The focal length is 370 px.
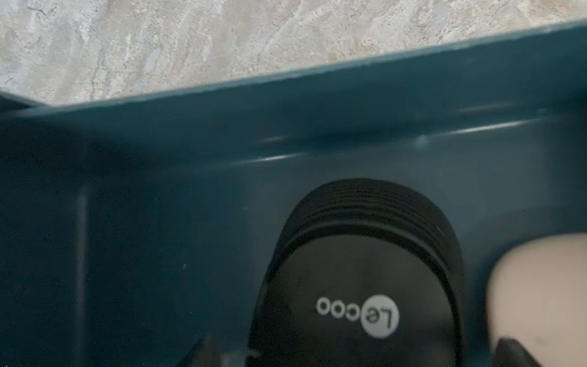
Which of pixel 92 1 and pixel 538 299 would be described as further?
pixel 92 1

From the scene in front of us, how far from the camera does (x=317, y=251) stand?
0.341ft

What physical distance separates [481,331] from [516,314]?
0.020 meters

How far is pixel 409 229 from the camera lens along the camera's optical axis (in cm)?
10.2

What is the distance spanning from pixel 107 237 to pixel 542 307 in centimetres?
14.2

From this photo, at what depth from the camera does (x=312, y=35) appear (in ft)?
0.999

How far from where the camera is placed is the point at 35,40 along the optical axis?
0.417m

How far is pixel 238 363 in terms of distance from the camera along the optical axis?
133 millimetres

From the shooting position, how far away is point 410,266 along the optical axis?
0.322ft

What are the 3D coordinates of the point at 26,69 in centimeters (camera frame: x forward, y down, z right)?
(41.7, -10.8, -25.5)

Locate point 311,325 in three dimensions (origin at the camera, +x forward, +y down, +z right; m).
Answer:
(0.102, 0.034, 0.006)

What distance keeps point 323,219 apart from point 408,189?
0.029m

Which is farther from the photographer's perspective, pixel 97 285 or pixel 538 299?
pixel 97 285

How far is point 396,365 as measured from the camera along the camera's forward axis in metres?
0.096

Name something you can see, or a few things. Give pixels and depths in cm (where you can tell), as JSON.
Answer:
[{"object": "black Lecoo mouse", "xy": [357, 333], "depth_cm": 9.8}, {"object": "drawer", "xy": [433, 104]}]

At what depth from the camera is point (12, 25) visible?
0.430 meters

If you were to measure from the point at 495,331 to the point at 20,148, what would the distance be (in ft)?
0.433
